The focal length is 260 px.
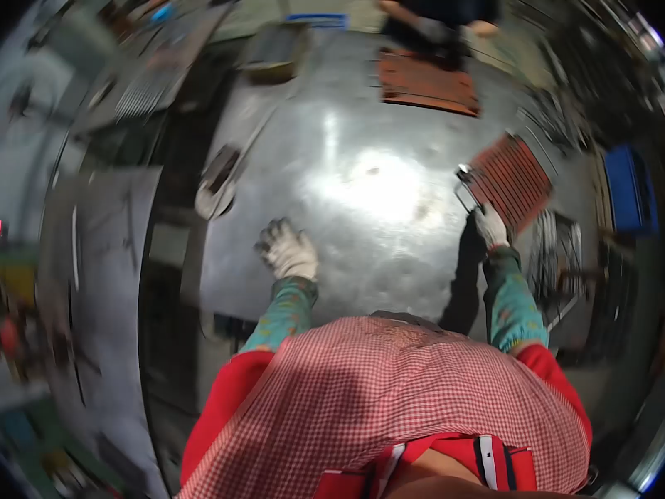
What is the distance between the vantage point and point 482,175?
57.7 cm

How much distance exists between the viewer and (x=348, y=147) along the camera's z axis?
2.005ft

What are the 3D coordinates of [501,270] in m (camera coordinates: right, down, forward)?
(0.313, 0.037, 0.399)

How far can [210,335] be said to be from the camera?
128.2cm

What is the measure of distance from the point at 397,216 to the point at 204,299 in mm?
547

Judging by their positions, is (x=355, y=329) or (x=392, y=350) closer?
(x=392, y=350)

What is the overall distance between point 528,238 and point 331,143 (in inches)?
23.91

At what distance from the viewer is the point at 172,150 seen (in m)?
1.487

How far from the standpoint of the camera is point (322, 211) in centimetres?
60.5

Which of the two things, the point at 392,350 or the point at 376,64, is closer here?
the point at 392,350

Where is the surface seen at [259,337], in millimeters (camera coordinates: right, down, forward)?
(-102, 123, 332)

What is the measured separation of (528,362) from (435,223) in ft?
1.371

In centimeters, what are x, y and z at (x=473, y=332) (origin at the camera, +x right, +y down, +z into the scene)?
(36.5, 21.4, 56.7)

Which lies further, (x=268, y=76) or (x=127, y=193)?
(x=268, y=76)

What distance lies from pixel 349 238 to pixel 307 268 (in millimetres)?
125

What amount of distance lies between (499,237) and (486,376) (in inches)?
14.09

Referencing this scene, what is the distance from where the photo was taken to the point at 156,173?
0.491 metres

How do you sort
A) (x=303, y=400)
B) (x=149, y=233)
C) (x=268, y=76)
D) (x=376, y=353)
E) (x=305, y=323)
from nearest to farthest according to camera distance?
(x=303, y=400) → (x=376, y=353) → (x=305, y=323) → (x=149, y=233) → (x=268, y=76)

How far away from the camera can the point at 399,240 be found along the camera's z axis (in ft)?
1.946

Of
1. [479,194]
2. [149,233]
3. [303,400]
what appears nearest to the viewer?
[303,400]

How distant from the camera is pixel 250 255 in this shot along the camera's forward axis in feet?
1.952

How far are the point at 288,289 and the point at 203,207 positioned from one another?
0.354 metres

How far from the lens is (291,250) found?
0.557 metres
